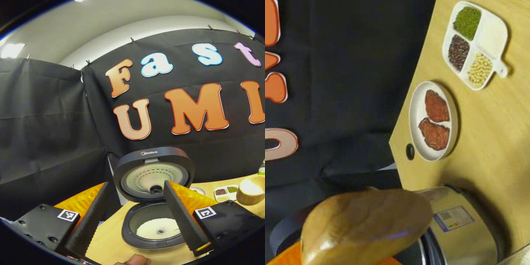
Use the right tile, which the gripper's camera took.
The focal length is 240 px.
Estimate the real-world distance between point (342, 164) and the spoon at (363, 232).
They're about 103.0 cm apart.

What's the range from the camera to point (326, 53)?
I'd say 55.4 cm.

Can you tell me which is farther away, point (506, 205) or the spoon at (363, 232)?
That would be point (506, 205).

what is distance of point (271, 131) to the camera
Looks like 72.2 cm.

